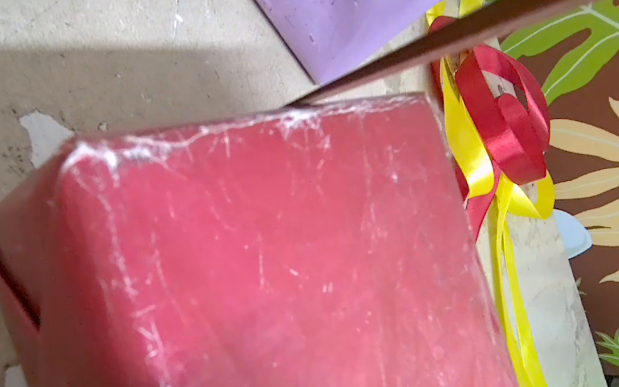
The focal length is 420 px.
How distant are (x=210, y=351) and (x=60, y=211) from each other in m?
0.034

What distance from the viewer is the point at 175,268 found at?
0.232 feet

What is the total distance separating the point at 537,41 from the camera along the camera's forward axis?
2.006 ft

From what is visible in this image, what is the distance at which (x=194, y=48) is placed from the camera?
0.194m

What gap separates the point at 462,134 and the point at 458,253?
202mm

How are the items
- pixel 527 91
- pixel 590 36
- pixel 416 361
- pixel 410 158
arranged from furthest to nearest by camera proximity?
pixel 590 36 > pixel 527 91 > pixel 410 158 > pixel 416 361

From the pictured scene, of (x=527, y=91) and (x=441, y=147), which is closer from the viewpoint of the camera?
(x=441, y=147)

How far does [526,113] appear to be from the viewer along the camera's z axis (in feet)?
1.553

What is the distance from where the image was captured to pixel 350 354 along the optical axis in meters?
0.101

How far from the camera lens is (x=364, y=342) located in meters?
0.107

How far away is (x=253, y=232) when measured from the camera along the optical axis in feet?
0.288

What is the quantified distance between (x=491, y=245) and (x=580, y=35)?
12.68 inches

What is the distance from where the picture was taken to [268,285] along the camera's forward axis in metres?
0.087

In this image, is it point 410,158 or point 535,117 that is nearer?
point 410,158

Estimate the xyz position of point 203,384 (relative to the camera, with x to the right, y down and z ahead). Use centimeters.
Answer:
(-1.8, 3.1, 6.8)

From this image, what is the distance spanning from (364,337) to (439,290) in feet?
0.156

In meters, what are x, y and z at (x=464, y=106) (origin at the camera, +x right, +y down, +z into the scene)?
(0.120, -0.063, 0.390)

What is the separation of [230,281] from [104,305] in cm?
2.5

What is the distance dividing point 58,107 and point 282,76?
4.98 inches

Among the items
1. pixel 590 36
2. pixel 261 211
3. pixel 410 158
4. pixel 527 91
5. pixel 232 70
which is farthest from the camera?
pixel 590 36

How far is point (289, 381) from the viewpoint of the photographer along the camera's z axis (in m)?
0.083

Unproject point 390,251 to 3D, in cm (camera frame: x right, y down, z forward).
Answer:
(2.2, 1.6, 12.9)

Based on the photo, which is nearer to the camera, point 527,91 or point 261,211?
point 261,211
